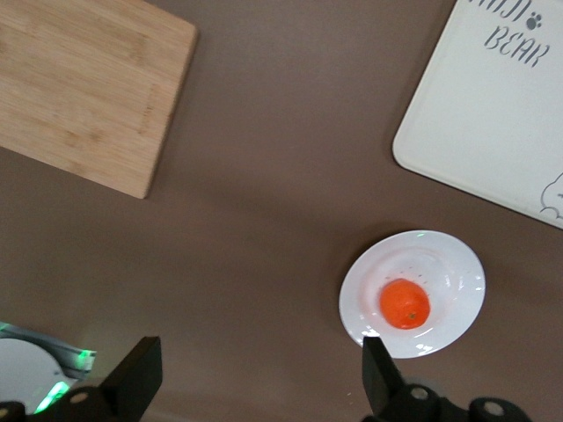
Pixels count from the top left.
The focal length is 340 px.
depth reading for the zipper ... No zipper visible.
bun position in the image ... Bun not found.
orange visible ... 1.
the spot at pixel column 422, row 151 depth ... 47.5 centimeters.
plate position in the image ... column 444, row 267
